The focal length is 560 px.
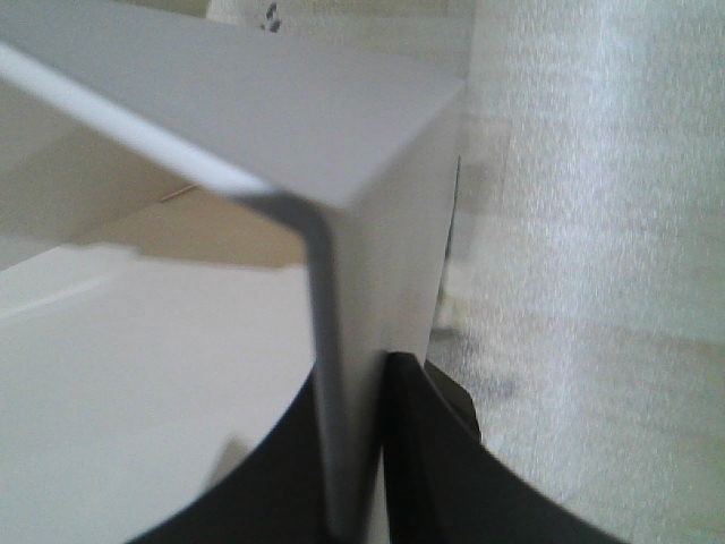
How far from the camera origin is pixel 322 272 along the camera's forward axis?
6.6 centimetres

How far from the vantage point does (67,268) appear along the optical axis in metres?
0.404

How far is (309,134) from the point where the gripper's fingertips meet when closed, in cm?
11.7

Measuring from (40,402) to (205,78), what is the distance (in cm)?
19.5

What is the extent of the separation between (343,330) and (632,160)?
756 millimetres

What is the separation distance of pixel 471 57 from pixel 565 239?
280mm

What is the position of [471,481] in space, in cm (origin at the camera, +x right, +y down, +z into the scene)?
(1.4, 2.9, 7.2)

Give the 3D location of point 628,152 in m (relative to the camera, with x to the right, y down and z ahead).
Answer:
(0.340, -0.132, 0.734)

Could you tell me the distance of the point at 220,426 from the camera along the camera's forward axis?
0.270 m

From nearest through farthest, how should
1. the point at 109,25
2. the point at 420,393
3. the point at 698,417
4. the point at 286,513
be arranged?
1. the point at 286,513
2. the point at 420,393
3. the point at 109,25
4. the point at 698,417

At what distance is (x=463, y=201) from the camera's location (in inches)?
31.38

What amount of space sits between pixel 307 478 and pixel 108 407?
0.890 ft

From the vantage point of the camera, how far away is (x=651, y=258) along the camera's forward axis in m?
0.738

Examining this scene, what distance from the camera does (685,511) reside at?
0.756 metres

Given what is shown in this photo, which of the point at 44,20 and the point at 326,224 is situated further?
the point at 44,20

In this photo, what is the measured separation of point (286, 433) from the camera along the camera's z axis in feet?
0.271

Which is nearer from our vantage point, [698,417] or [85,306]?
[85,306]

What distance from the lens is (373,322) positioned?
100 millimetres

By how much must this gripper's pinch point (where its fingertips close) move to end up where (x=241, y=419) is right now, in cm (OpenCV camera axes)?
(-5.8, 4.8, 14.5)

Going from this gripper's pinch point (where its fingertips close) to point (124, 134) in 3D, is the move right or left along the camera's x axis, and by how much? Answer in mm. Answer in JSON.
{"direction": "left", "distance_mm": 31}

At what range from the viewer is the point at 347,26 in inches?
32.25

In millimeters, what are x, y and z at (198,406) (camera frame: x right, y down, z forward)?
(-86, 79, 292)

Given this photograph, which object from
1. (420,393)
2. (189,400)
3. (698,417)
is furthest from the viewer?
(698,417)

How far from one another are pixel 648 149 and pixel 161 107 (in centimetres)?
76.4

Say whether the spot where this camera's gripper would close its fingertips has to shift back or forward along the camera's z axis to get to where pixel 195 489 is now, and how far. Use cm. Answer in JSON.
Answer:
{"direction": "forward", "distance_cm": 12.2}

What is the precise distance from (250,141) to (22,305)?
30.7cm

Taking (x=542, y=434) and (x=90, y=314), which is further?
(x=542, y=434)
